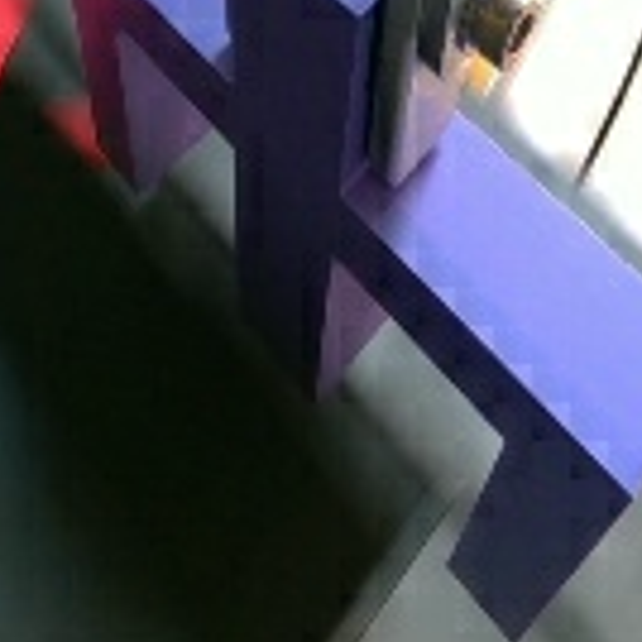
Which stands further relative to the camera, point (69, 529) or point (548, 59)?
point (548, 59)

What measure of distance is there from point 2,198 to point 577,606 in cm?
28.5

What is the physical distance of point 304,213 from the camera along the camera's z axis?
0.15 meters

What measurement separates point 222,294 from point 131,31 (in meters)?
0.06

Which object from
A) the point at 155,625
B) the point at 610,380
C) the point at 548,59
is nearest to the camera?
the point at 610,380

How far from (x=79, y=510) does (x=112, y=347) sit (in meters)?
0.03

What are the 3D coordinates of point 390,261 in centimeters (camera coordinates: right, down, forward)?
(1.3, -0.9, 13.9)

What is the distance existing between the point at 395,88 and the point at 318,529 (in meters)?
0.06

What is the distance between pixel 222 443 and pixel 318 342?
0.03 meters

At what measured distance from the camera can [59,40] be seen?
454mm

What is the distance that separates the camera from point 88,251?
0.16m

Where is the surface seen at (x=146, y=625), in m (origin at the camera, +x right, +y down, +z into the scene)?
(-0.034, 0.044, 0.150)

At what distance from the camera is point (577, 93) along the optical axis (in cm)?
54.5

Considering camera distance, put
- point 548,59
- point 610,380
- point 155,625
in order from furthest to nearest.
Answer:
point 548,59
point 155,625
point 610,380

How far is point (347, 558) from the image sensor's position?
0.14m

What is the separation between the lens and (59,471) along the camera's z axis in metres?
0.16

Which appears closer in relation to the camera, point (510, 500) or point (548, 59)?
point (510, 500)

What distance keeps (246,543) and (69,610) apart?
3.3 cm

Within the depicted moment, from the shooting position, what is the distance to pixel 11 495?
0.15 m

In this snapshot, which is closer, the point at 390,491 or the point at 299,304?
the point at 390,491

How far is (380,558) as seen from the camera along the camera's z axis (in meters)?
0.14

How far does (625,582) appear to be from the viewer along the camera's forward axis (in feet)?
1.17

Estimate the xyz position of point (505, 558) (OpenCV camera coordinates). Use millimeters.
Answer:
(38, 37, 162)
